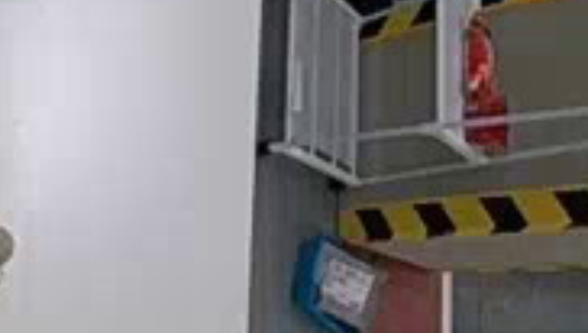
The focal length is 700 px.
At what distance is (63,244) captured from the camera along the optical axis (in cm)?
33.2

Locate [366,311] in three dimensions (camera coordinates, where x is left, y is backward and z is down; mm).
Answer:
(-203, -2006, 417)

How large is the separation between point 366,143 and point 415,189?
8.61 inches

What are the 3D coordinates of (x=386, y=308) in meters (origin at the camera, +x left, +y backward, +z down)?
(-0.312, -2.439, 0.494)

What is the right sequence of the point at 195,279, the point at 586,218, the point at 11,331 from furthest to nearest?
the point at 586,218
the point at 195,279
the point at 11,331

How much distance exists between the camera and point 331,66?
2.15 m

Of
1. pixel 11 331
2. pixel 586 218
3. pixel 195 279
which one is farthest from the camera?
pixel 586 218

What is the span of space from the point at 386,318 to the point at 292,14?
3.590ft

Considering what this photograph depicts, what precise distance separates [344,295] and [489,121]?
0.64 meters

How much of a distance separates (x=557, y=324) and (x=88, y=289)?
437.8 cm

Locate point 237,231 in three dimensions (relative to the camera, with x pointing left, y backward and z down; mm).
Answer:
(37, -445, 42)

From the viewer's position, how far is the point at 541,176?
1874 millimetres

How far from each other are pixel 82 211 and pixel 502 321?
341.7 centimetres

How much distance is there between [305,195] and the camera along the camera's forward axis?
2052mm

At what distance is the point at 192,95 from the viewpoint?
1.402ft

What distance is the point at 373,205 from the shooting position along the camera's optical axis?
211.9cm

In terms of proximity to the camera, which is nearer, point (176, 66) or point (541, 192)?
point (176, 66)

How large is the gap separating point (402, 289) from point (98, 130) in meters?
2.31

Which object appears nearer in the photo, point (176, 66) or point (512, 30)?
point (176, 66)

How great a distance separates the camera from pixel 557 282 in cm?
439.2

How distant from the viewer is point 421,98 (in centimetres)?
212.8

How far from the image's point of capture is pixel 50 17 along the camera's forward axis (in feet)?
1.15

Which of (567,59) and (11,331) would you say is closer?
(11,331)
